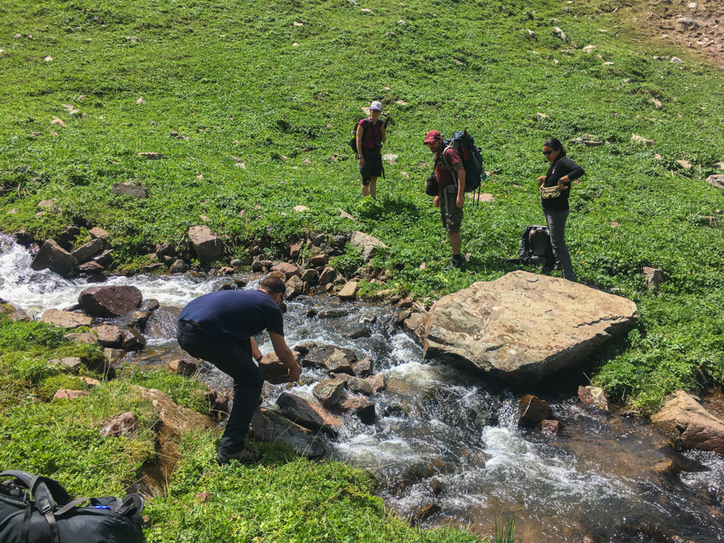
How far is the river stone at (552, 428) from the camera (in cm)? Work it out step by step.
Edge pixels: (540, 426), (564, 426)
Real size ~ 33.3 cm
Apparent size = 564 - 540 = 24 px
Focal length ~ 450 px
Distance from the camera = focal length * real size / apparent size = 450 * 33.3 / 24 = 624.4 cm
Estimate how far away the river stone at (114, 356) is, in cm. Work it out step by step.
Edge pixels: (103, 353), (126, 353)
Real size ~ 36.2 cm
Apparent size = 126 - 103 = 23 px
Distance from the camera = focal length * real size / apparent size = 450 * 36.2 / 23 = 708.3 cm
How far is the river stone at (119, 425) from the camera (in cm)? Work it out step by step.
Edge pixels: (100, 434), (138, 418)
Real size ~ 41.6 cm
Apparent size = sqrt((138 - 100)**2 + (434 - 418)**2) = 41 px
Distance from the camera = focal length * real size / apparent size = 450 * 41.6 / 41 = 456.6 cm
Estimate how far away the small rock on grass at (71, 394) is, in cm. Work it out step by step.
Edge pixels: (54, 394), (88, 394)
Real size ~ 38.3 cm
Apparent size = 88 - 54 = 34 px
Distance from the camera = focal length * real size / apparent size = 450 * 38.3 / 34 = 506.9 cm
